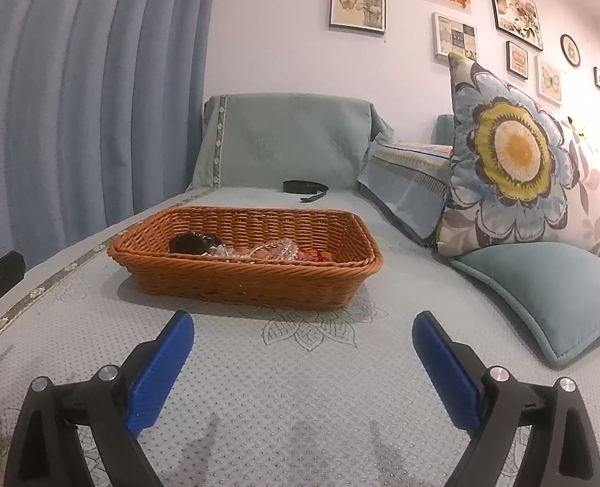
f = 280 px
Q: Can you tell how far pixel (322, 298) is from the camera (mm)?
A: 269 millimetres
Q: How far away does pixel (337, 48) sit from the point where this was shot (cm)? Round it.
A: 118 centimetres
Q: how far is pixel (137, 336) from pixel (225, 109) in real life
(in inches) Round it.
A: 47 inches
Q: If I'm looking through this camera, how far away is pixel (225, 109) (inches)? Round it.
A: 46 inches
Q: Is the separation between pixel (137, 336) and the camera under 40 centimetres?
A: Yep
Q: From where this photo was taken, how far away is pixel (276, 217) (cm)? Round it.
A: 41 centimetres
